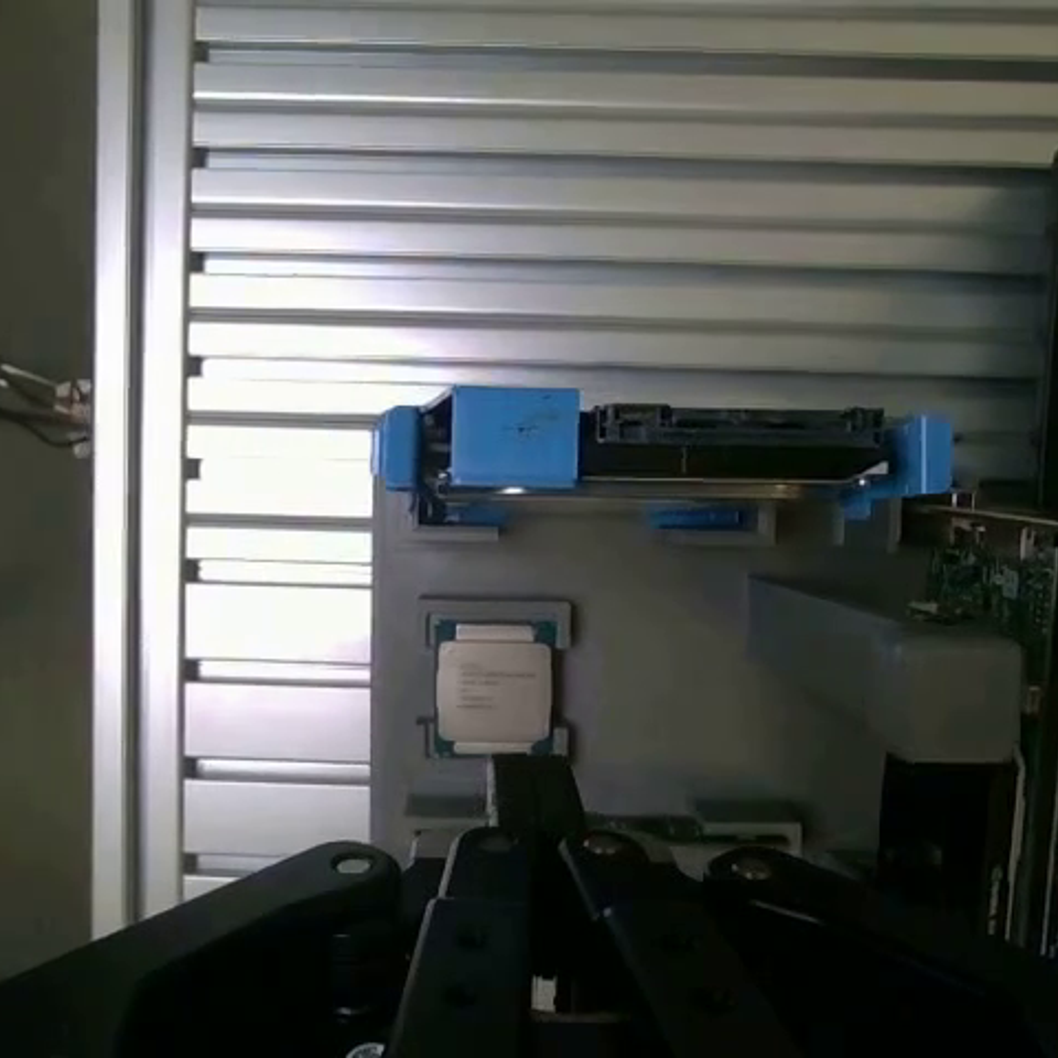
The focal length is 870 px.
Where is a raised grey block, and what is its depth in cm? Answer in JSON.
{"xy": [878, 653], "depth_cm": 20.5}
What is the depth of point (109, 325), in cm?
33.5
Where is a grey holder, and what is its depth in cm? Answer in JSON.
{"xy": [560, 620], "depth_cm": 32.2}
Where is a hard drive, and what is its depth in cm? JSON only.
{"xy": [724, 446], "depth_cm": 18.0}
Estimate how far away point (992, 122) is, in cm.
32.4
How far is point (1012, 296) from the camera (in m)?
0.328
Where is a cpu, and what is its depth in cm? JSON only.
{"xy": [488, 691], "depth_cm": 31.9}
